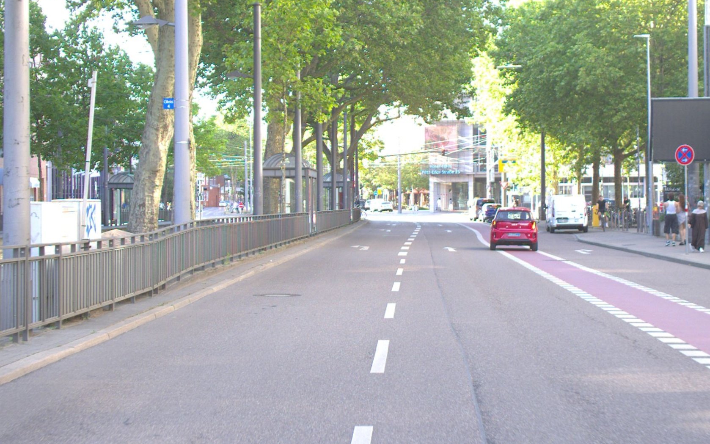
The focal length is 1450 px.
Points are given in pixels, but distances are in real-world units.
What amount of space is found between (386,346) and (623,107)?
2555 inches

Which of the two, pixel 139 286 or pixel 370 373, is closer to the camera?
pixel 370 373

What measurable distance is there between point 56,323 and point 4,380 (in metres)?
4.25

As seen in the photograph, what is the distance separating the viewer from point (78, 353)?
13975 millimetres

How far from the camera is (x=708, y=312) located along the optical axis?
67.1 ft

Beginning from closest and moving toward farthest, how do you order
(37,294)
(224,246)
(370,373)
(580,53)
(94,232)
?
(370,373), (37,294), (94,232), (224,246), (580,53)

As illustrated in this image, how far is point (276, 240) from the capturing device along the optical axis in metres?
38.5

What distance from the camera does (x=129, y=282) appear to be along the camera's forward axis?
19.4 meters

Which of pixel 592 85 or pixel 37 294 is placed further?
pixel 592 85

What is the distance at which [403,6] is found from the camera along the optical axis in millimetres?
56074

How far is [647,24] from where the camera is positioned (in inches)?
3039

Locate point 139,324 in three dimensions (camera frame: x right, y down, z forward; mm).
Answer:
(-2516, 1187, 16965)

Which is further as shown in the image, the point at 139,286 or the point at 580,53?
the point at 580,53

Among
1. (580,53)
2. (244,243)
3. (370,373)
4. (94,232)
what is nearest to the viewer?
(370,373)

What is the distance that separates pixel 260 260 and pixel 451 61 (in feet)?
104

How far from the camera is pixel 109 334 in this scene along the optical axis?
15.6 meters

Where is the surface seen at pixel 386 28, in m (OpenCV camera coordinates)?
(1.19, -7.32, 55.30)

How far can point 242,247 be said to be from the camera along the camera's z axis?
31.3 meters

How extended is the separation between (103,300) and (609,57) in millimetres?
62990

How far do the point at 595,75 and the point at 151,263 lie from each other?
192 feet

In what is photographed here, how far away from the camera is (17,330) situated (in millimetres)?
14114

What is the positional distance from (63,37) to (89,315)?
176 ft

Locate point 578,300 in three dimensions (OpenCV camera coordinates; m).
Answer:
(3.48, 1.22, 22.65)
